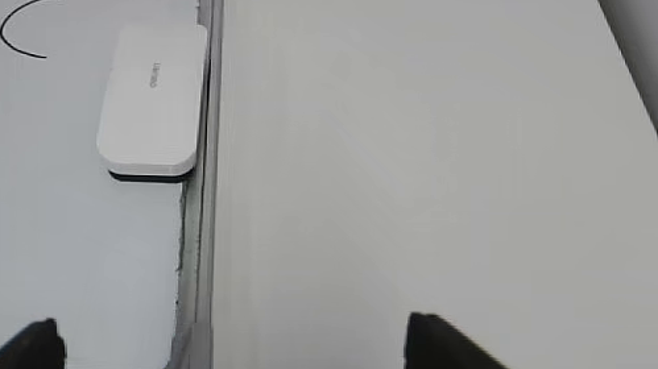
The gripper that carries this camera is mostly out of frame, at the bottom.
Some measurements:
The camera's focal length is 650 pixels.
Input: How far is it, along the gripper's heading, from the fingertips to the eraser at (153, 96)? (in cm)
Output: 29.6cm.
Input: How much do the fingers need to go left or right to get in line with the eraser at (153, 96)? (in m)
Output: 0.043m left.
